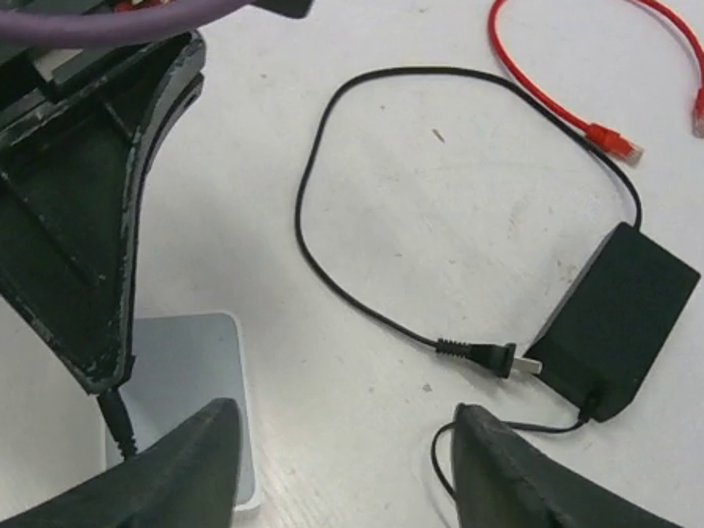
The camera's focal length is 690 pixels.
### Should someone push the plug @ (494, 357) rightward, as the camera sees it, to bring it within the gripper's reach?
No

### Should someone behind the camera, looking the same way, grab the plug with their left or right hand to avoid reaching across their body?
Right

